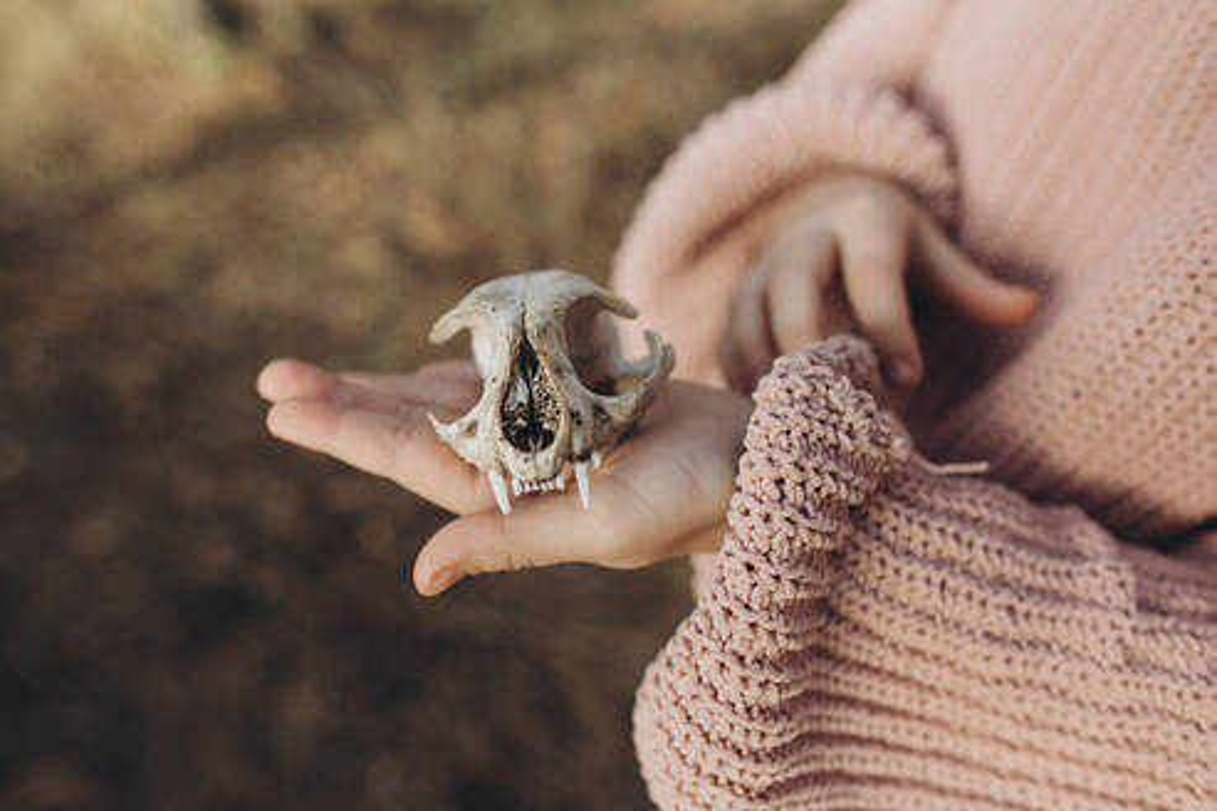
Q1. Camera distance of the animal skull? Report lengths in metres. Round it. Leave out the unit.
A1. 0.21

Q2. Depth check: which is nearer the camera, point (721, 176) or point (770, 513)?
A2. point (770, 513)

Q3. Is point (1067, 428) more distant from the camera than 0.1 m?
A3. yes

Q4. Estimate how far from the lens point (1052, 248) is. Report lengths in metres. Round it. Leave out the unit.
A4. 0.27

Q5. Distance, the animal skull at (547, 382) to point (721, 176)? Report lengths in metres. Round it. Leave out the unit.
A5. 0.13

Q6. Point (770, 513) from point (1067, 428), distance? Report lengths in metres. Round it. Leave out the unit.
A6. 0.10

